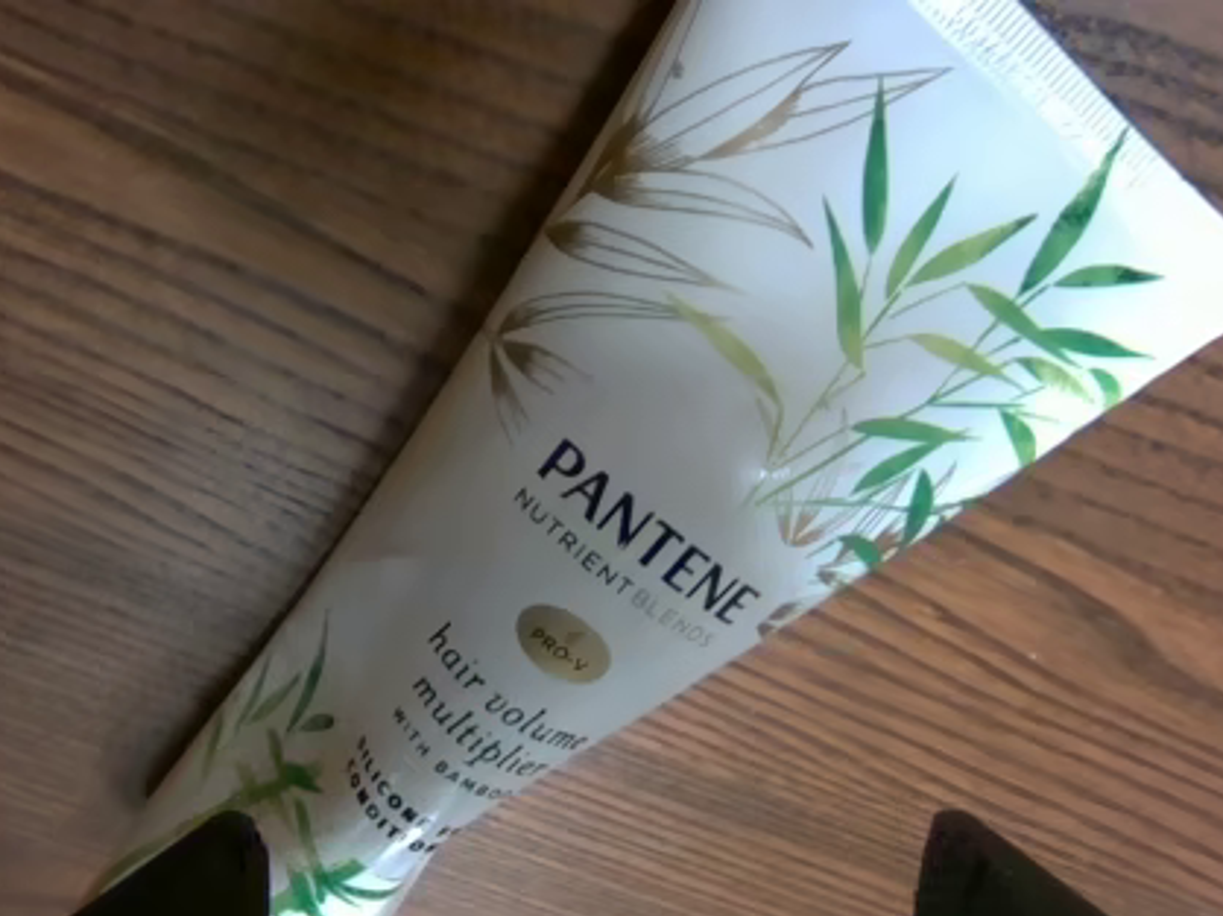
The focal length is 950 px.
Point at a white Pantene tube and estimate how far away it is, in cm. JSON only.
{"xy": [876, 261], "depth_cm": 10.7}
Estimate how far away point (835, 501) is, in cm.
11.2
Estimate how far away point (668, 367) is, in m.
0.11
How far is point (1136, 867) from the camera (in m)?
0.19
